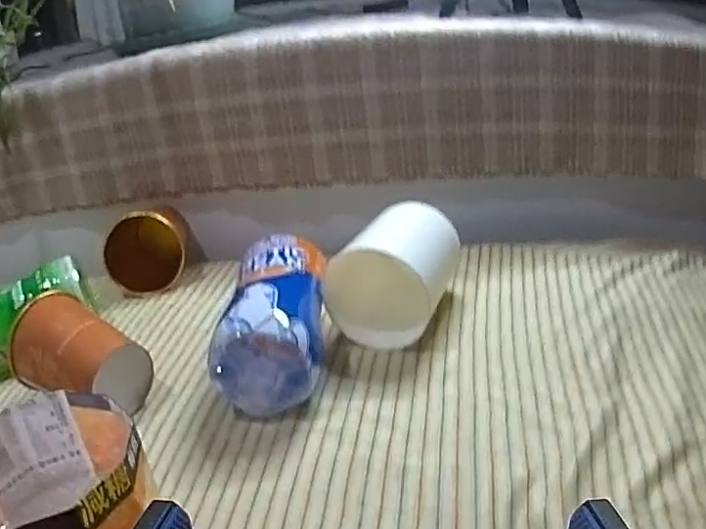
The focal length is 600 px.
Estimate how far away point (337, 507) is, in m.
0.284
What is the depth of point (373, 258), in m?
0.360
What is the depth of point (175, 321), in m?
0.444
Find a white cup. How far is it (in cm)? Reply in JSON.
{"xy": [383, 286], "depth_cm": 36.6}
